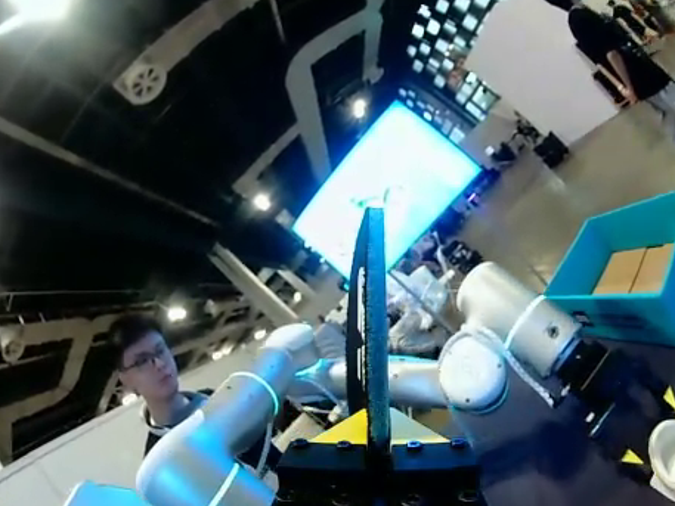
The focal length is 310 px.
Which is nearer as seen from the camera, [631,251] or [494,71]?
[631,251]

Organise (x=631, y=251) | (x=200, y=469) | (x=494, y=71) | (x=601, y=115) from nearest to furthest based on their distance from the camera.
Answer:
1. (x=200, y=469)
2. (x=631, y=251)
3. (x=601, y=115)
4. (x=494, y=71)

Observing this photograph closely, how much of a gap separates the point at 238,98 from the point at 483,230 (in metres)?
5.194

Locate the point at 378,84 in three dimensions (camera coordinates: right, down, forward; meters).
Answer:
(0.805, -3.900, 6.375)

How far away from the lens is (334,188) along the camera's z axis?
1.841 meters

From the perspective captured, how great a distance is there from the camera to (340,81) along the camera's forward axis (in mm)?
5845

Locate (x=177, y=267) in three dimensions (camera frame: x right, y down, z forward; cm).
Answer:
(-334.6, 20.2, 590.8)

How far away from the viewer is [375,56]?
5789 millimetres

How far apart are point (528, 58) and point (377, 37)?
10.011 ft

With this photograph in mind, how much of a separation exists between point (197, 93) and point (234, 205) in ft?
8.487

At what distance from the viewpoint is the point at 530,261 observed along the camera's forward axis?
3044mm

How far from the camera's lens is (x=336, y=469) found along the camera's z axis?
67 mm

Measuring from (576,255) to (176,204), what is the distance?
5.849 m

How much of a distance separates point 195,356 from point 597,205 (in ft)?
23.430

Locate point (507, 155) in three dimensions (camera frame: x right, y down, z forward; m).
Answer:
(3.715, -2.343, 6.061)

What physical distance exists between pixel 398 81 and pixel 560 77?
3761 mm

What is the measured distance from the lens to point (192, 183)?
5187 mm

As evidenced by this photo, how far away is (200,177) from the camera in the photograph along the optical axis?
205.35 inches

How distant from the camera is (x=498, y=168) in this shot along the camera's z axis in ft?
20.930

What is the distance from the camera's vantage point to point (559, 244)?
270.5 cm

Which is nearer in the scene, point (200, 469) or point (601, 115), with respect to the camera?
point (200, 469)

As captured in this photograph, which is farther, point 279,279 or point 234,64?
point 279,279

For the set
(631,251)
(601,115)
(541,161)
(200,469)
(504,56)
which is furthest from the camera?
(541,161)
